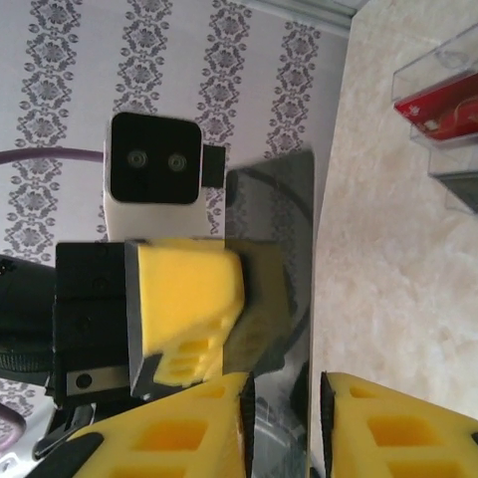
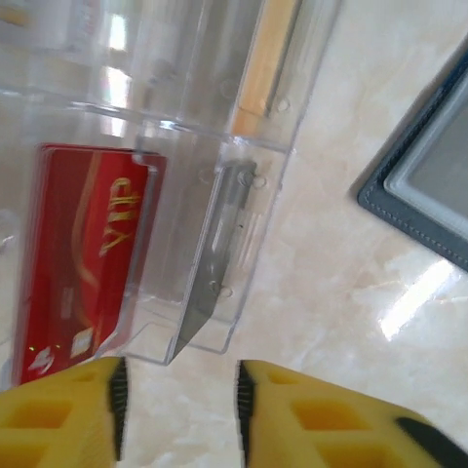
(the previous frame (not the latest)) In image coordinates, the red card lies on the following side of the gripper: right.
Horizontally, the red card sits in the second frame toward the left.
